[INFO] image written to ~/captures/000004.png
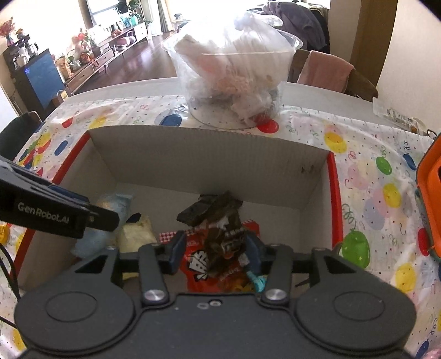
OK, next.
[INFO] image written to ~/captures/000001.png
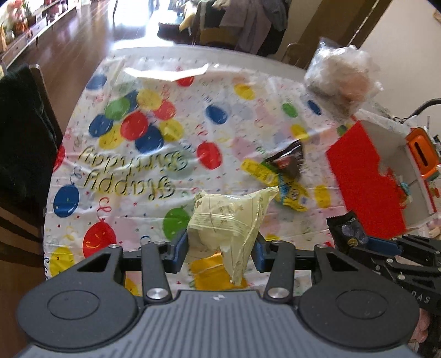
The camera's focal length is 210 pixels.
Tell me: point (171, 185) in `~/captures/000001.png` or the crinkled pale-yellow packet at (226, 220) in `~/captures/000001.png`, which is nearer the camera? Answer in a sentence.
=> Of point (171, 185) in `~/captures/000001.png` and the crinkled pale-yellow packet at (226, 220) in `~/captures/000001.png`, the lower depth value goes to the crinkled pale-yellow packet at (226, 220) in `~/captures/000001.png`.
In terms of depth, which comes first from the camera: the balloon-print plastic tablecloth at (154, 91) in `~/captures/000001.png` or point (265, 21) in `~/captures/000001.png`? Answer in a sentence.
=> Of the two, the balloon-print plastic tablecloth at (154, 91) in `~/captures/000001.png` and point (265, 21) in `~/captures/000001.png`, the one nearest the camera is the balloon-print plastic tablecloth at (154, 91) in `~/captures/000001.png`.
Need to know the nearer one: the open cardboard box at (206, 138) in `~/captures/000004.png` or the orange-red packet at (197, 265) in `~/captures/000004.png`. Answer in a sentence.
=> Of the two, the open cardboard box at (206, 138) in `~/captures/000004.png` and the orange-red packet at (197, 265) in `~/captures/000004.png`, the one nearest the camera is the orange-red packet.
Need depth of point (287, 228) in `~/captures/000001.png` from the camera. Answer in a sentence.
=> The image puts point (287, 228) in `~/captures/000001.png` at a depth of 11.0 inches.
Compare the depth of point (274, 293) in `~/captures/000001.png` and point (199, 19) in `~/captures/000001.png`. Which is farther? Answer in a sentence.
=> Comparing how far point (274, 293) in `~/captures/000001.png` and point (199, 19) in `~/captures/000001.png` are from the camera, the farther is point (199, 19) in `~/captures/000001.png`.
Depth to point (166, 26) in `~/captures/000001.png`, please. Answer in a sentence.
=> The estimated depth of point (166, 26) in `~/captures/000001.png` from the camera is 72.6 inches.
